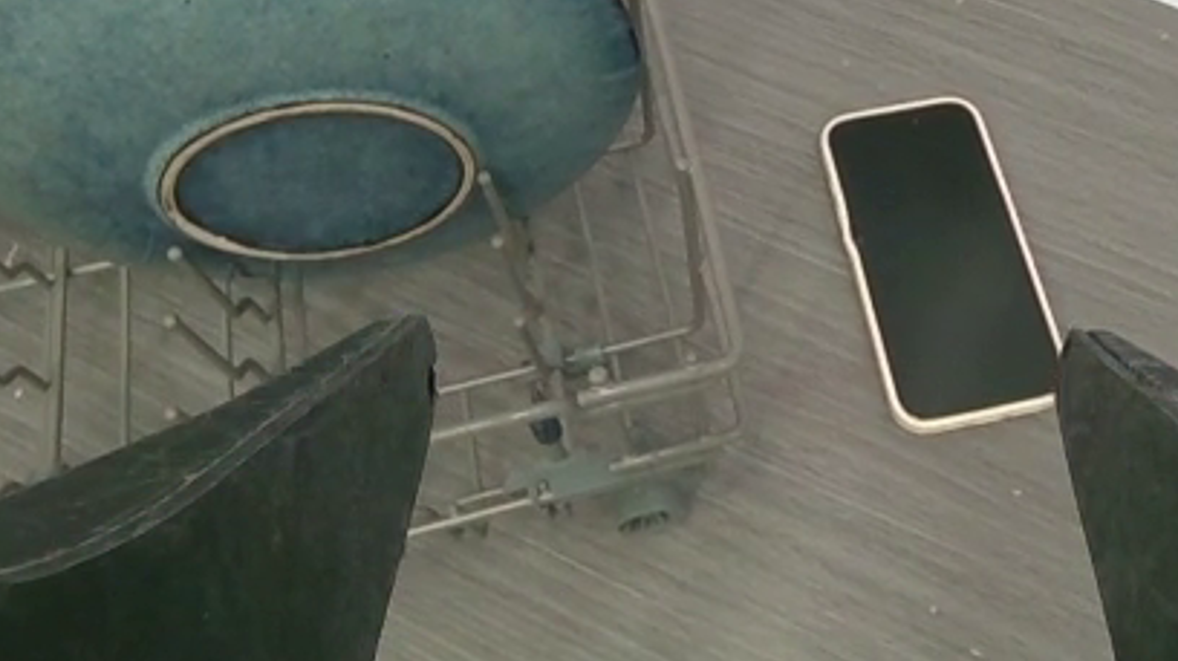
> Before the grasp: does the phone fit within a 12 cm grip aperture? True or false?
True.
> Checking: how far is the phone from my camera right now?
47.7 cm.
> Which is farther away in this picture, the dish rack or the teal plate?
The dish rack.
